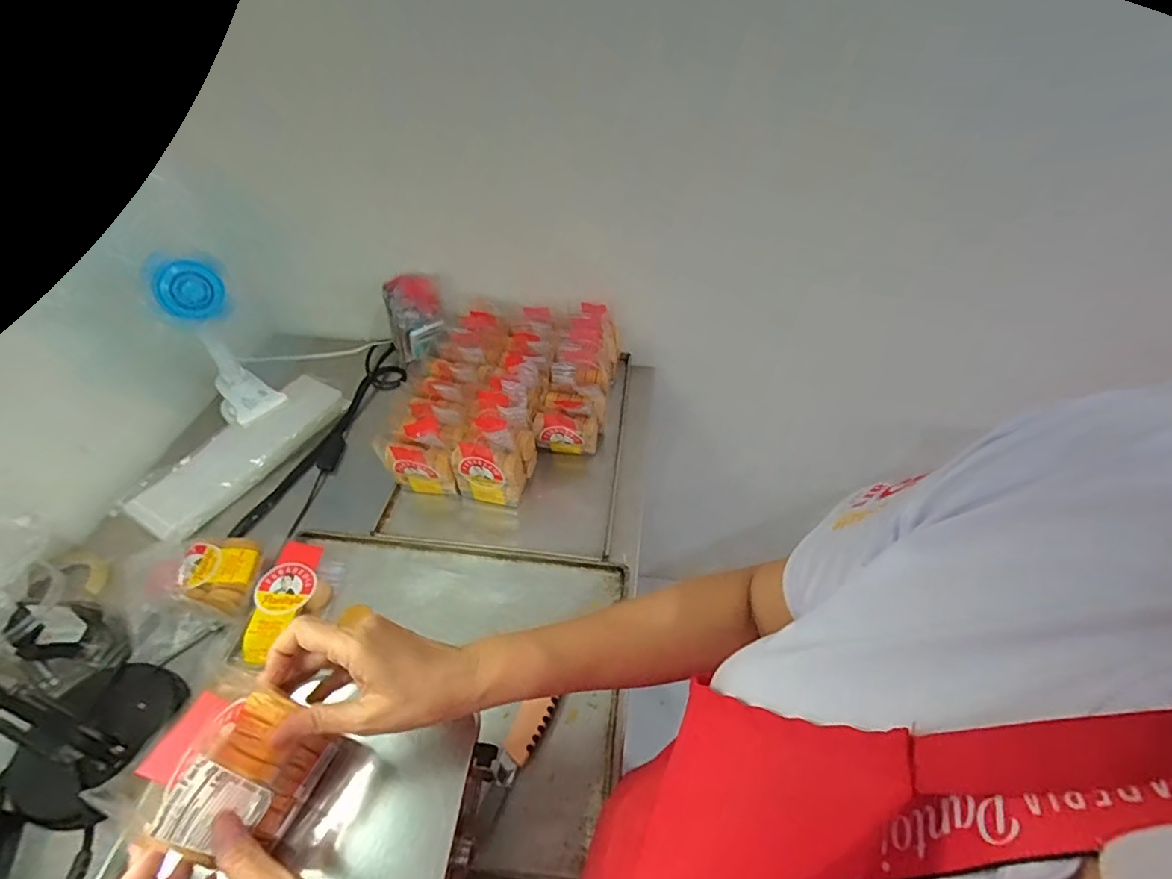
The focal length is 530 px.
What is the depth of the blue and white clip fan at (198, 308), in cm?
75.3
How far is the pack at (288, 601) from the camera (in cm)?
61.7
